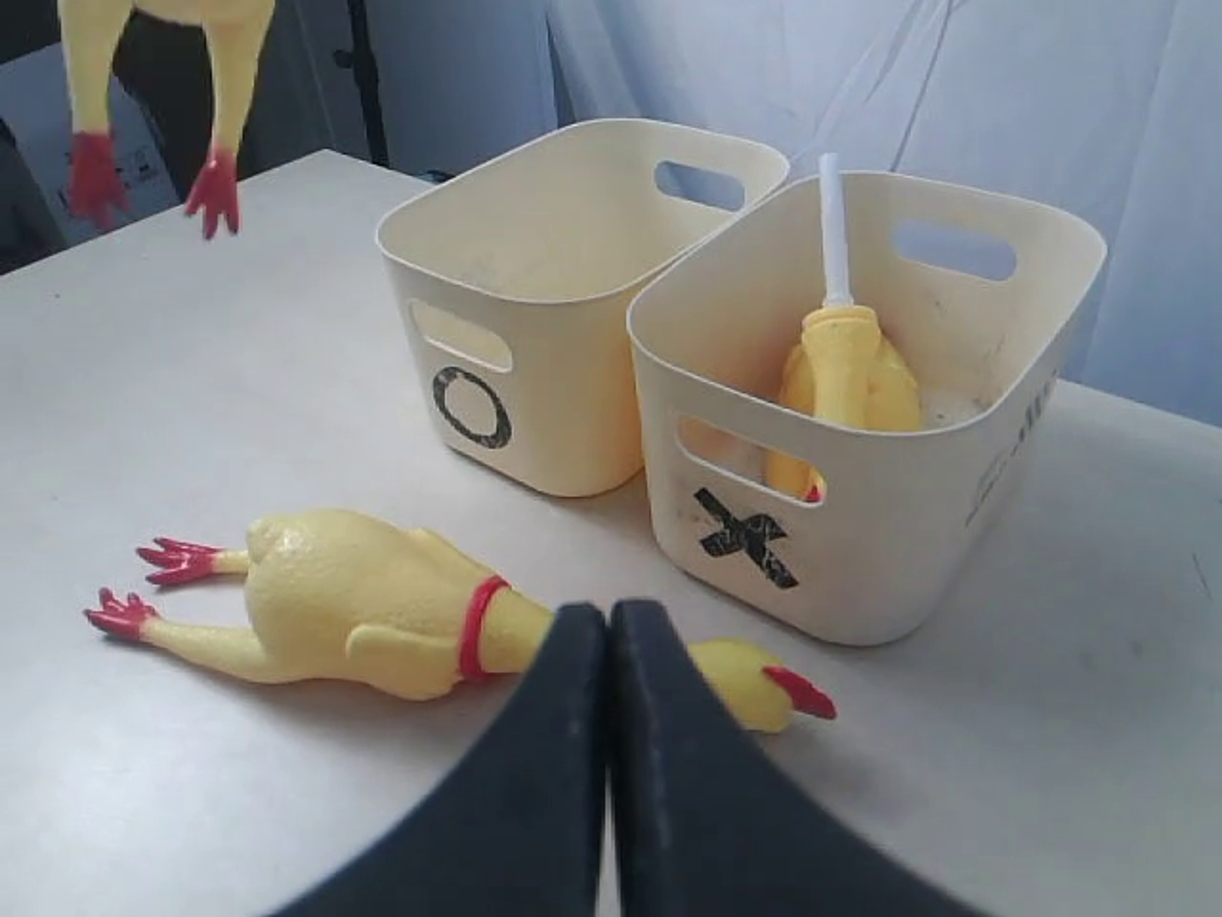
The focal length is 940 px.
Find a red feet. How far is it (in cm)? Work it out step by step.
Location: (121, 619)
Endpoints: (108, 633), (136, 594)
Span in pixels = sqrt((136 - 108)**2 + (633 - 594)**2) = 48 px
Real span ~ 2.5 cm
Depth = focal length * real span / span in pixels = 940 * 2.5 / 48 = 49.0 cm
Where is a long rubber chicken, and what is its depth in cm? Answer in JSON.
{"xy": [367, 600], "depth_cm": 39.9}
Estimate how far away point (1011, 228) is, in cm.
53.6
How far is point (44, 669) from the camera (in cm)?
47.9
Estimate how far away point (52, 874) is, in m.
0.391
